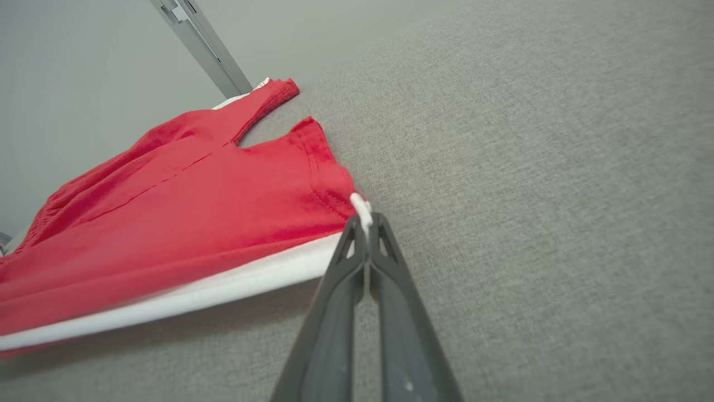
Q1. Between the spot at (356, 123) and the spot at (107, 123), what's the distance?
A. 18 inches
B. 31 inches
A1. B. 31 inches

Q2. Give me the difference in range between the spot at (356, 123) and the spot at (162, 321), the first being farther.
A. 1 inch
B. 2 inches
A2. B. 2 inches

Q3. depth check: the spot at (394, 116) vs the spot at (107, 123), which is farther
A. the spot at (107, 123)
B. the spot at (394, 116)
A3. A. the spot at (107, 123)

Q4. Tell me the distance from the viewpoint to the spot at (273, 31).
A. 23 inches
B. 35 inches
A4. A. 23 inches

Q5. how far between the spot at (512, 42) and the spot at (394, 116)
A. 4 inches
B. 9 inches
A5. A. 4 inches

